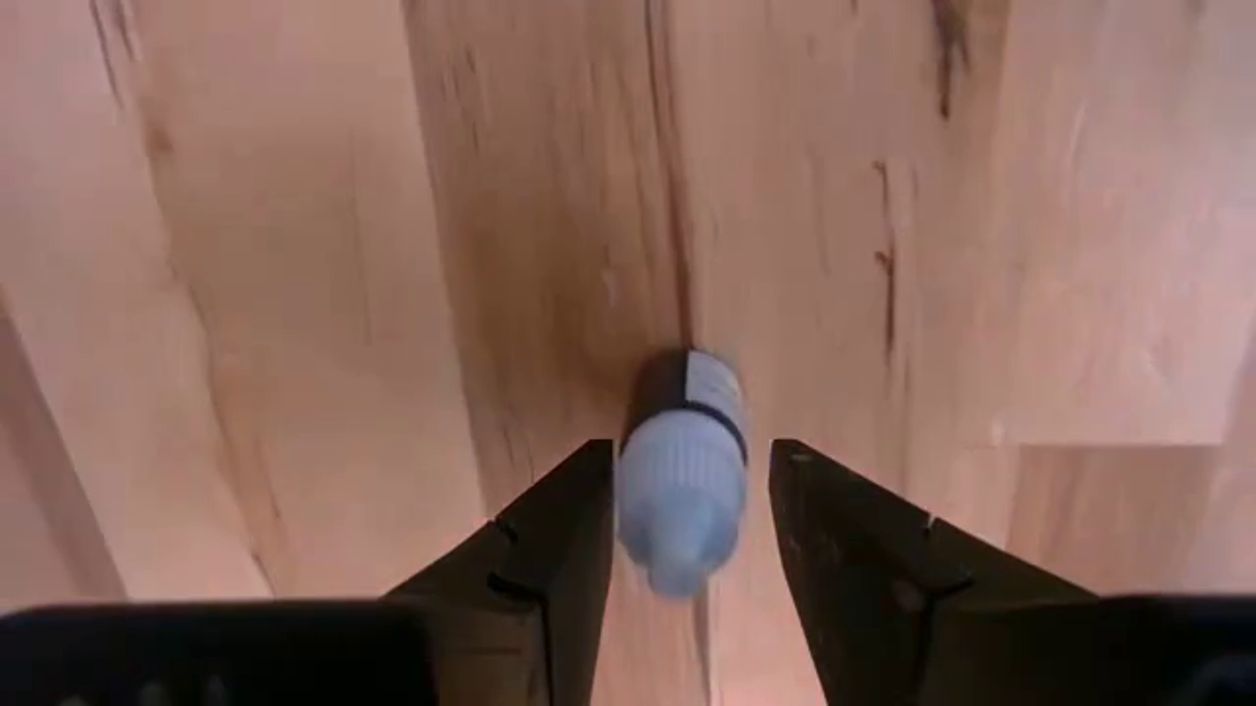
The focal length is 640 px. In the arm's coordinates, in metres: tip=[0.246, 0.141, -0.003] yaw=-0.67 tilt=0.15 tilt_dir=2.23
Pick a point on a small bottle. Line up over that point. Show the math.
Small bottle: at (681, 457)
Spot straight below the gripper: (699, 464)
Error right in the picture: about -0.002 m
Error up in the picture: about 0.009 m
Picture right, in the arm's axes = (cos(yaw), sin(yaw)) = (cos(-0.67), sin(-0.67)) = (0.784, -0.621)
Picture up, in the arm's axes = (-sin(yaw), cos(yaw)) = (0.621, 0.784)
Move = error right * picture right + error up * picture up = -0.002 * (0.784, -0.621) + 0.009 * (0.621, 0.784) = (0.004, 0.008) m
New position = tip + move = (0.246, 0.141) + (0.004, 0.008) = (0.250, 0.149) m
Length of the move = sqrt(0.004^2 + 0.008^2) = 0.009 m
Lined up before moving (within 0.02 m)? 0.009 < 0.02, so yes
